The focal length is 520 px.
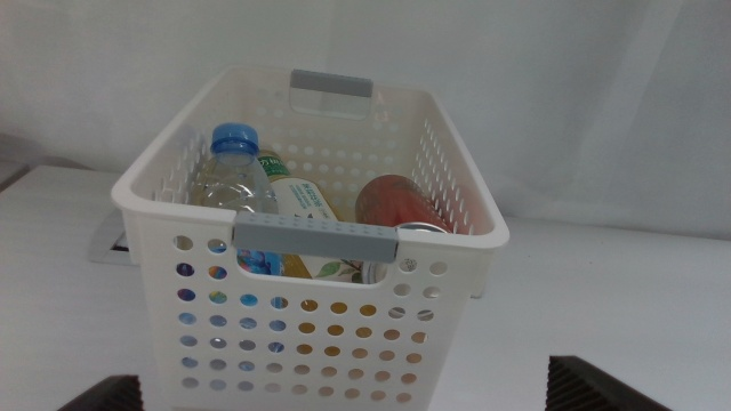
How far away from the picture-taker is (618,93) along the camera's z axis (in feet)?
1.649

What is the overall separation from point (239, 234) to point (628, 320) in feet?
1.079

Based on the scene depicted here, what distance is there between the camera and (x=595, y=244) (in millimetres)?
484

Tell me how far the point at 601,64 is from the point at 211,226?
1.349 feet

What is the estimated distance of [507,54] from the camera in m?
0.474

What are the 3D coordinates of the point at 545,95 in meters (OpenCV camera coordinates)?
(0.169, -0.112, 0.500)

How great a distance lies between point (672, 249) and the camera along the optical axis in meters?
0.484

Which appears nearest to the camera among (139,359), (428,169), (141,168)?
(141,168)

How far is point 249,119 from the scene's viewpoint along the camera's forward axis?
471 mm

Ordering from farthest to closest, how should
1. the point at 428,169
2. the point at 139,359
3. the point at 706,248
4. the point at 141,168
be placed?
the point at 706,248, the point at 428,169, the point at 139,359, the point at 141,168

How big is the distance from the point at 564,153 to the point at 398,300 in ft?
1.171

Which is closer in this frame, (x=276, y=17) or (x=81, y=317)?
(x=81, y=317)

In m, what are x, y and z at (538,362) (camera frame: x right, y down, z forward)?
(0.117, 0.106, 0.362)

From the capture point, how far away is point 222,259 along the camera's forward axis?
234 mm

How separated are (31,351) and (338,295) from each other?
0.721ft

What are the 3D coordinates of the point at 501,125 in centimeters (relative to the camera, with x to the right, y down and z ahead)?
(13.2, -8.6, 51.6)

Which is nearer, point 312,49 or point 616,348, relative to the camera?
point 616,348

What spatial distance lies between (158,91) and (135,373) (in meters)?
0.280

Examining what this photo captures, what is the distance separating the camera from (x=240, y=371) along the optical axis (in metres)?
0.282

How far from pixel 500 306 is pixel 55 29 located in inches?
17.95

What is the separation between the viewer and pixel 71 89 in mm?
494

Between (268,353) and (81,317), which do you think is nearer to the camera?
(268,353)

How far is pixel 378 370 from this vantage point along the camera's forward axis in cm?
28.6
